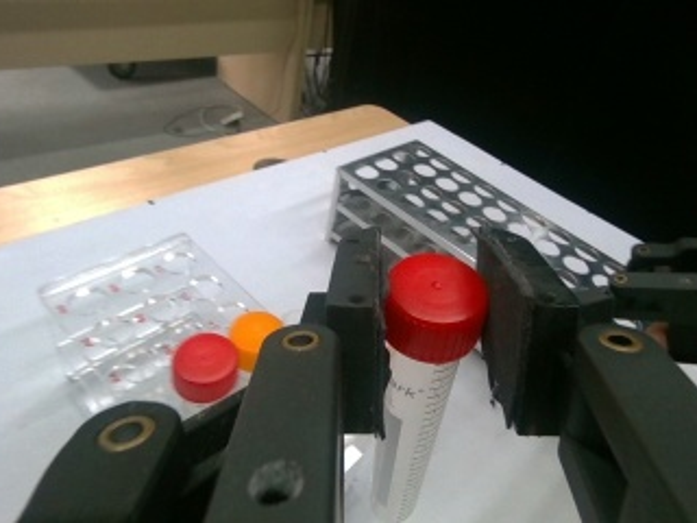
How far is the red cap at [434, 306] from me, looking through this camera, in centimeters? 9.3
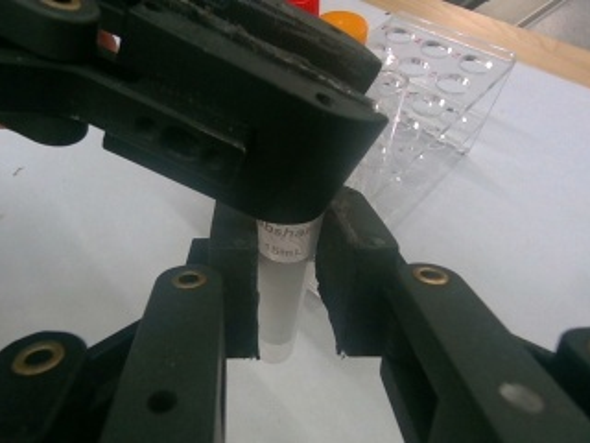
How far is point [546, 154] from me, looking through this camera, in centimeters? 29.1
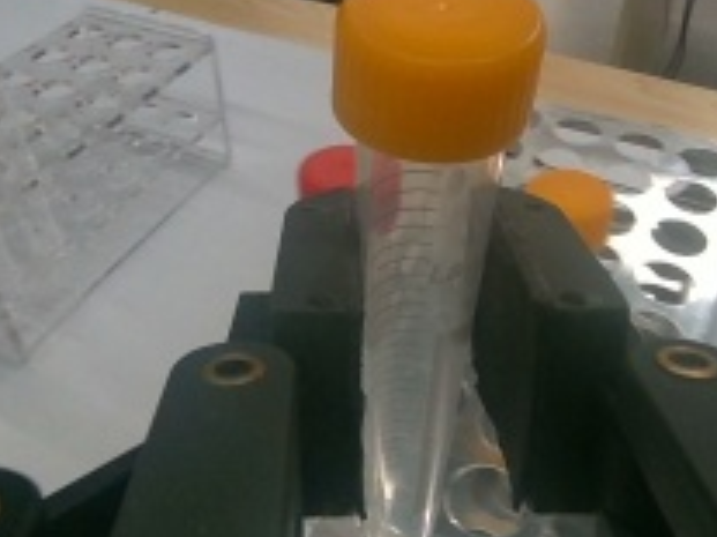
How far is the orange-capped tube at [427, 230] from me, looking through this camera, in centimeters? 8.0
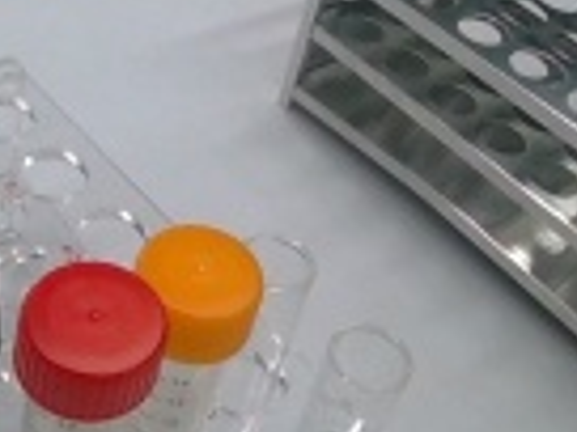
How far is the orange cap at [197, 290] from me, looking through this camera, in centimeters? 14.1
